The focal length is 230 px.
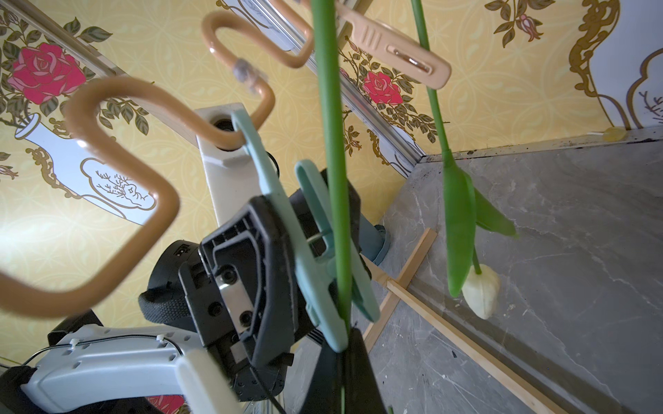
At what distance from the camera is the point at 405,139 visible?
73.0 cm

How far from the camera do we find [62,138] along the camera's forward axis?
52.0 cm

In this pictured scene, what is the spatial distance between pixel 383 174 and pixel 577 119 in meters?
0.46

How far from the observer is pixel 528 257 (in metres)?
0.33

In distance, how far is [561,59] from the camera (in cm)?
32.1

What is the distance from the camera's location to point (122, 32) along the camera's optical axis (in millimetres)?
535

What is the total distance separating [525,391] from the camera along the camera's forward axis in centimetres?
21.5

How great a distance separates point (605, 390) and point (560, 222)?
0.18 metres

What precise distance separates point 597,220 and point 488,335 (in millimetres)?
188

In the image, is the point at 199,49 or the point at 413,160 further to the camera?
the point at 413,160

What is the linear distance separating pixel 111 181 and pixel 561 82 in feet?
2.98

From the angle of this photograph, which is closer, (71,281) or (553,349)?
(553,349)

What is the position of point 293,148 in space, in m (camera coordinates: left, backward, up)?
(0.131, -0.680, 0.163)

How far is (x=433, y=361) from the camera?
0.34m

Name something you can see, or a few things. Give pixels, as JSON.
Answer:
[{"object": "white tulip", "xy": [481, 291]}, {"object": "beige peg", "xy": [399, 53]}]

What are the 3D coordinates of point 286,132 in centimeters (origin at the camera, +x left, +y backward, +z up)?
(15.0, -66.9, 20.2)

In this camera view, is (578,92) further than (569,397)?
Yes

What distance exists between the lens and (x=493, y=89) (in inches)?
16.45
